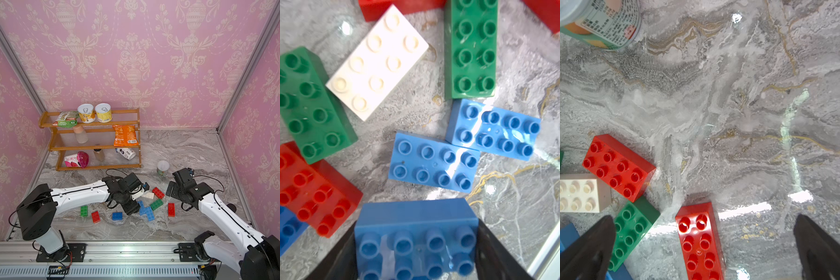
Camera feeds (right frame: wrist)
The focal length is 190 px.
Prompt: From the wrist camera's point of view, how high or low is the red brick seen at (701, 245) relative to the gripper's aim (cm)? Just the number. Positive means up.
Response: -7.3

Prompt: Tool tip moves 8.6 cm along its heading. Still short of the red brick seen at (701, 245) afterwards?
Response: No

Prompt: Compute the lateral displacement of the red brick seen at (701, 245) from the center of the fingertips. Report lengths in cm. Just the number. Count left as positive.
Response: 0.2

